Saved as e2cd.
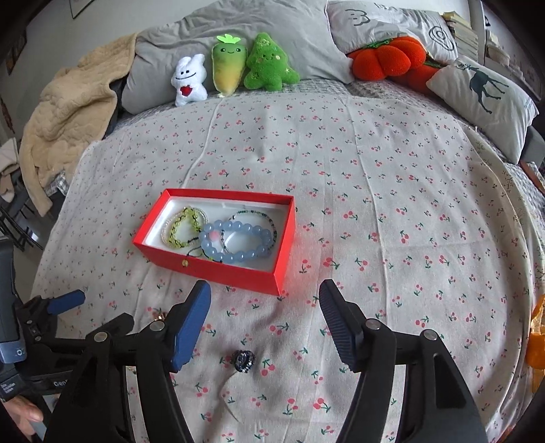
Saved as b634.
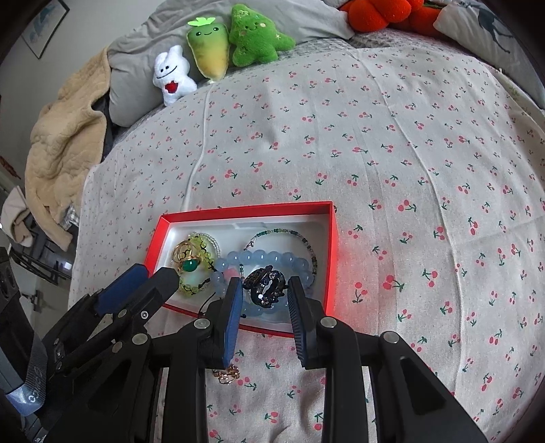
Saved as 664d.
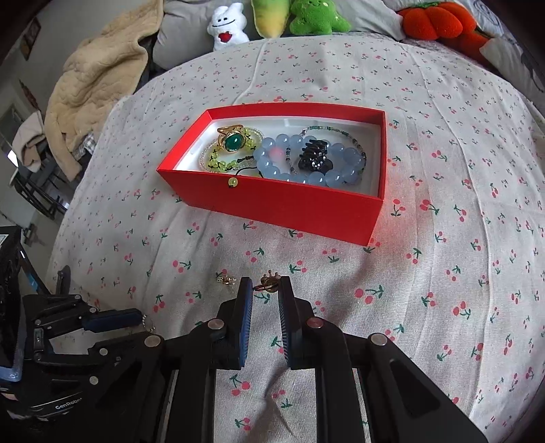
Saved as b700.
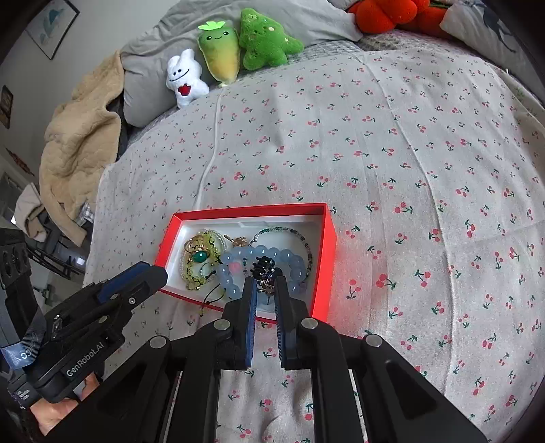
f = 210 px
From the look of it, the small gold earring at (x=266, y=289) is 0.159 m from the camera.
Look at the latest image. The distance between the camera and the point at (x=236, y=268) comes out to 0.180 m.
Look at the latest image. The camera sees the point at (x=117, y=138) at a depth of 0.663 m.
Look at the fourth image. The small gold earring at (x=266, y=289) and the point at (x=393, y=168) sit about 0.182 m from each other.
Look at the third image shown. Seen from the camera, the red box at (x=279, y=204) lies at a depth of 0.138 m.
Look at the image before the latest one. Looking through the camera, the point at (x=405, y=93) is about 0.205 m away.
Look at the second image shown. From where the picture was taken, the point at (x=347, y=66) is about 0.252 m away.
